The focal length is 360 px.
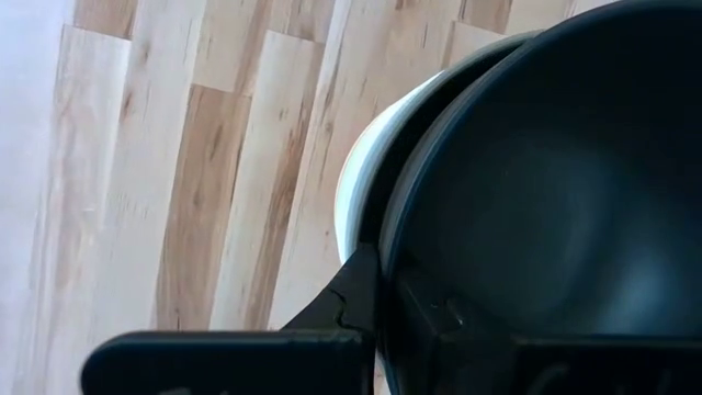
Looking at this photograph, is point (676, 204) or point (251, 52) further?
point (251, 52)

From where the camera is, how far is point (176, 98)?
0.252m

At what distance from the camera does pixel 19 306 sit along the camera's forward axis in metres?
0.257

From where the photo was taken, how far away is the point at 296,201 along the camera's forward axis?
271 millimetres

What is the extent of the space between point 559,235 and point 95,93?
29.6cm

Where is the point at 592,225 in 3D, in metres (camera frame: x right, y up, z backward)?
(0.094, -0.010, -0.138)

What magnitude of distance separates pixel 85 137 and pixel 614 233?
1.043ft

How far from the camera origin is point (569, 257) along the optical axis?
140mm

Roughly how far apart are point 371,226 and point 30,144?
272 mm

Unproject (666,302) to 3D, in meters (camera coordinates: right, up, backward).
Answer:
(0.125, -0.041, -0.140)

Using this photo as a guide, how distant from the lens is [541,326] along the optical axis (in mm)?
141

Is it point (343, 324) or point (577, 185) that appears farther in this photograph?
point (577, 185)

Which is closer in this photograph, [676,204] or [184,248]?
[676,204]

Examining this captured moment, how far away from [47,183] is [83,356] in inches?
5.19

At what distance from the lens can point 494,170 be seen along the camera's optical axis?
0.126 metres

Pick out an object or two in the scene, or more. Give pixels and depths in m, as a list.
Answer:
- matt black bowl (548, 187): 0.133 m

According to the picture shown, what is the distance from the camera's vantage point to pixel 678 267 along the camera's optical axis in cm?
13.9

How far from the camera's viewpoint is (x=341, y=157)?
0.271 meters
